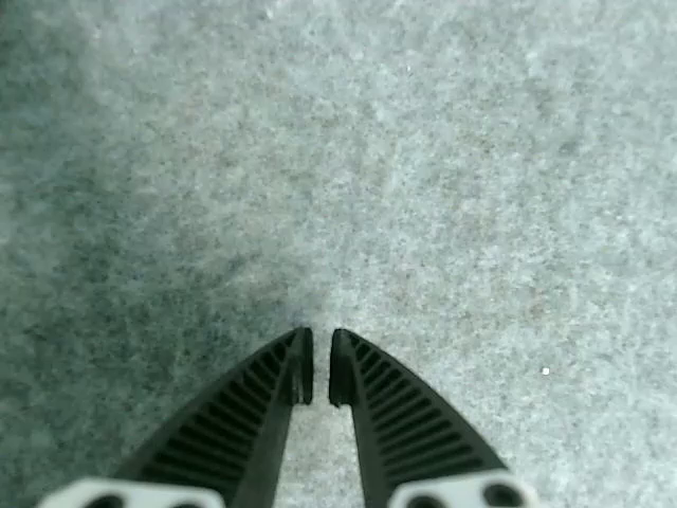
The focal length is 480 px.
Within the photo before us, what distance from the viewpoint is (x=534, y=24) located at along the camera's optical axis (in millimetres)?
152

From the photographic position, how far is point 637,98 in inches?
6.04

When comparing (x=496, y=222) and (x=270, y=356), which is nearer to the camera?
(x=270, y=356)

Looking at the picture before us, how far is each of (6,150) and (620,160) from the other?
0.18 meters

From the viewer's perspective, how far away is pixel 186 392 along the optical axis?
12.8cm

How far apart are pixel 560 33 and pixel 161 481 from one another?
16.4 cm

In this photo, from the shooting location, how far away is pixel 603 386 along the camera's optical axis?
0.464 ft

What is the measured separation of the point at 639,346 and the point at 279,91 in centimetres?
13.2

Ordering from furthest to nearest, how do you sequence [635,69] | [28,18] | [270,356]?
[635,69] > [28,18] > [270,356]

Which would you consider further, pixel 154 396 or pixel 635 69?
pixel 635 69

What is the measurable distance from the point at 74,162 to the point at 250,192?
0.157 feet

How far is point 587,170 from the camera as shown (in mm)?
148

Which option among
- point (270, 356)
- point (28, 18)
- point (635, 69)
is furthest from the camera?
point (635, 69)

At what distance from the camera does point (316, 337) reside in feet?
0.44

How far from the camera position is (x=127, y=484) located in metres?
0.07

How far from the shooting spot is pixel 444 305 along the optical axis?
13.9cm

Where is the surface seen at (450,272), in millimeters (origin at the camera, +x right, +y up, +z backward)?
(29, -5, -140)

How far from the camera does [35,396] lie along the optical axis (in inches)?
4.89

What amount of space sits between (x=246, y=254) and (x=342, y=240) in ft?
0.09

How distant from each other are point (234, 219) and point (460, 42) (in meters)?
0.09

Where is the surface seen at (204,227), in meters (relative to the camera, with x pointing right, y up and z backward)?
(-0.041, 0.008, -0.133)

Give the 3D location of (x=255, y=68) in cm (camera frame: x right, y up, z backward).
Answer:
(-2.8, 5.5, -14.0)

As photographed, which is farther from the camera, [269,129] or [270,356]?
[269,129]
